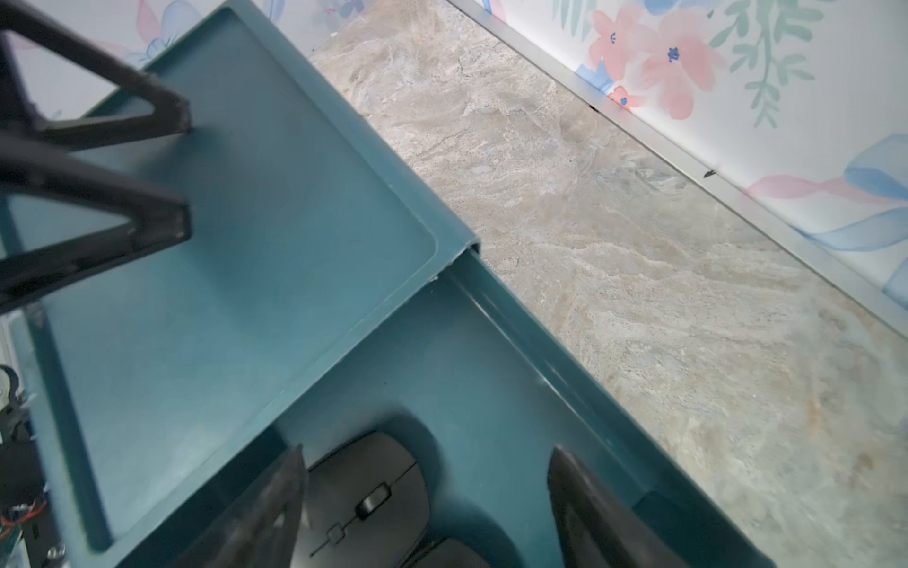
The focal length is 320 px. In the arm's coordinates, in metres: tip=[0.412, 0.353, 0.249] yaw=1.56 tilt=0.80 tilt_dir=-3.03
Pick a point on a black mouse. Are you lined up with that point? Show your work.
Black mouse: at (367, 495)
Spot straight below the gripper: (466, 421)
Gap right in the picture ≈ -0.043 m
Gap up in the picture ≈ -0.023 m
Picture right, in the arm's axes = (cos(yaw), sin(yaw)) = (cos(1.56), sin(1.56)) = (0.011, 1.000)
Picture up, in the arm's axes = (-sin(yaw), cos(yaw)) = (-1.000, 0.011)
Move = gap right × picture right + gap up × picture up = -0.043 × (0.011, 1.000) + (-0.023) × (-1.000, 0.011) = (0.023, -0.043) m
Goal = tip + move = (0.412, 0.353) + (0.023, -0.043) = (0.435, 0.310) m
Length of the move = √(0.023² + (-0.043)²) = 0.049 m
Lined up (within 0.02 m)? 0.049 ≥ 0.02, so no
